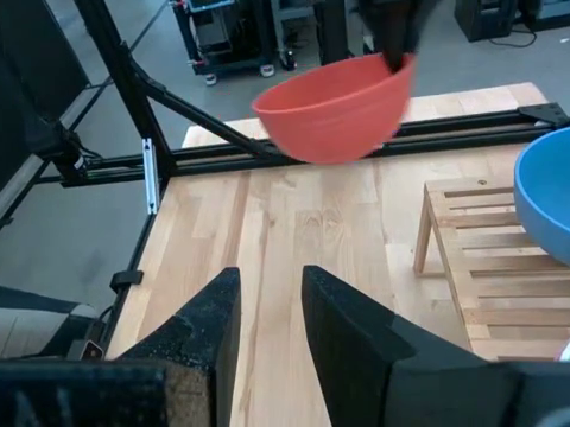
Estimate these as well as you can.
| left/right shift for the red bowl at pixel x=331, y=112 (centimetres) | 7 right |
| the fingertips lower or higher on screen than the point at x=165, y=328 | higher |
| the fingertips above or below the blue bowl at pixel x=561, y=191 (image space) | below |
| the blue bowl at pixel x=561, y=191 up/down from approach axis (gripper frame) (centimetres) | 5 down |
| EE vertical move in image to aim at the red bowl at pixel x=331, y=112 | up |
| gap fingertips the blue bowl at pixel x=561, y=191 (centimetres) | 39 |
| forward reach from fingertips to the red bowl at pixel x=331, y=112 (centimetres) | 22 |
